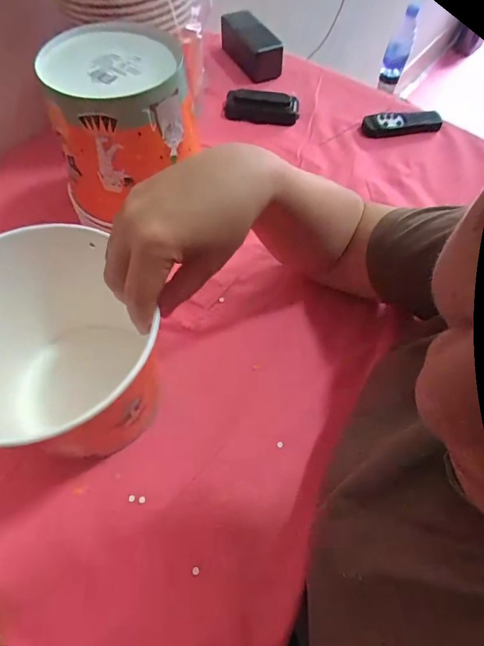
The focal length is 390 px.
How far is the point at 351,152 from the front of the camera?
56.0 cm

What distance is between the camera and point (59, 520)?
0.32 meters

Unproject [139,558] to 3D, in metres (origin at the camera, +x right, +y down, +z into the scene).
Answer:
(-0.080, 0.185, 0.309)

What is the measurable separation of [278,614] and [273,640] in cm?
1.6

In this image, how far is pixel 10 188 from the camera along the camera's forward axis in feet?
1.70

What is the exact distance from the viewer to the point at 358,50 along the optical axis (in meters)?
1.03

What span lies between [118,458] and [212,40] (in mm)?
704

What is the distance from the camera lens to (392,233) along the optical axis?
0.34m

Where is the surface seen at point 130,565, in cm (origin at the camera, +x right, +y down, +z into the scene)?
(-8.7, 18.9, 30.7)

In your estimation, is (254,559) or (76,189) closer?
(254,559)

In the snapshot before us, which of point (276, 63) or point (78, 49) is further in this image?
point (276, 63)

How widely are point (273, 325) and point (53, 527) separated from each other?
0.861 feet

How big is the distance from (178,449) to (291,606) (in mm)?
149

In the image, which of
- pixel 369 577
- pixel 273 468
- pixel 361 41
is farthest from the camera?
pixel 361 41

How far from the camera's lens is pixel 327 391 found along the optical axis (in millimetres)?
374

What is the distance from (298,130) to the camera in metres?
0.60

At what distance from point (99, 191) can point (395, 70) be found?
51.65 inches

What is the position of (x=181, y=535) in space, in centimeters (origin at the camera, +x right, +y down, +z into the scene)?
(-4.9, 17.2, 32.0)

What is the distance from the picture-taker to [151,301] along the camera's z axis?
0.24 meters

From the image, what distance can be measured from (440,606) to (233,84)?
710mm

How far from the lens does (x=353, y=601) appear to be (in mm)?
260

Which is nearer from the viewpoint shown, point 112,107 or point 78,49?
point 112,107

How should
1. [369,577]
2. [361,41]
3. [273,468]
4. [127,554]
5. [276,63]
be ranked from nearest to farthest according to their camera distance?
[369,577] → [127,554] → [273,468] → [276,63] → [361,41]
